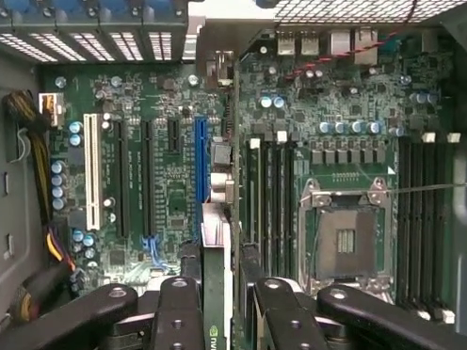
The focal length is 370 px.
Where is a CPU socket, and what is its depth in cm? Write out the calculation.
Pixel: (346, 237)
Edges: (298, 236), (391, 235)
Span in pixels = √((391 - 298)² + (236 - 235)²) = 93 px
Real span ≈ 7.7 cm
Depth = focal length · real span / span in pixels = 370 · 7.7 / 93 = 30.6 cm
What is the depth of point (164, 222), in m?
0.288
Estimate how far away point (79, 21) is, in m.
0.173
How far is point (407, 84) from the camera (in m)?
0.293
